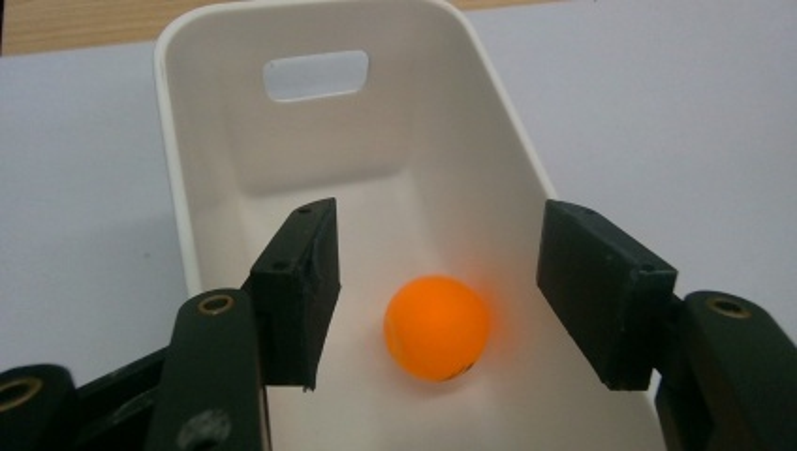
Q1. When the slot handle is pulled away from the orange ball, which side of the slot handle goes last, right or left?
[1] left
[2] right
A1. [2]

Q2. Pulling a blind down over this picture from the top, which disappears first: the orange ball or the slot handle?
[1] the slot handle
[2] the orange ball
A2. [1]

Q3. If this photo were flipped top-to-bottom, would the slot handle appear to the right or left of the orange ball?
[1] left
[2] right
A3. [1]

